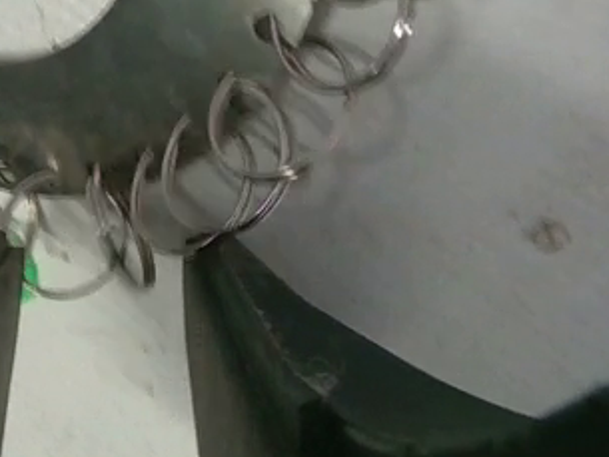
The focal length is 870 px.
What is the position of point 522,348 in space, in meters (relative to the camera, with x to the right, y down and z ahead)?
(0.031, 0.017, 0.139)

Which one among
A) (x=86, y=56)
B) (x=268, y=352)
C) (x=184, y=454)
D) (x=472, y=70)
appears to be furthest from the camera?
(x=184, y=454)

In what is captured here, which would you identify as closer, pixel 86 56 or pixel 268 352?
pixel 268 352

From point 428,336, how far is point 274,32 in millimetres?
54

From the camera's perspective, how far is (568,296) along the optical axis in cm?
13.1

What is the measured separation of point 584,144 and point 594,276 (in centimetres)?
2.0

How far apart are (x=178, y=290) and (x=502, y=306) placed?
57 mm

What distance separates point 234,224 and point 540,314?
4.7cm

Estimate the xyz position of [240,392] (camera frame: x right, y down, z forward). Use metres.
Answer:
(-0.008, 0.019, 0.102)

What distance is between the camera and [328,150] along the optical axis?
133 millimetres

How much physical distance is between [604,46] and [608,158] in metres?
0.015

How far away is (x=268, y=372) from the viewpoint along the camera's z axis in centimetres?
8.6

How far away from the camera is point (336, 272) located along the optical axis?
0.145 meters

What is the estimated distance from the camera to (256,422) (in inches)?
3.64

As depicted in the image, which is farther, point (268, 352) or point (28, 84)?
point (28, 84)

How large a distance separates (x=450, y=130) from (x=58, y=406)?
0.119m

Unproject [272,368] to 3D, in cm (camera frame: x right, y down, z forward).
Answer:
(-0.3, 1.3, 8.7)

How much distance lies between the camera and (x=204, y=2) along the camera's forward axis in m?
0.126

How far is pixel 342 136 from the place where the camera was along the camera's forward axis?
0.428 feet

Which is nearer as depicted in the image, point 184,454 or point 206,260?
point 206,260

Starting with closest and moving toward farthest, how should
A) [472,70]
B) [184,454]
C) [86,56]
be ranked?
[472,70], [86,56], [184,454]

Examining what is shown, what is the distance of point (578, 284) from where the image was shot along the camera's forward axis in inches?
5.11

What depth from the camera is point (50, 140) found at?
0.495ft
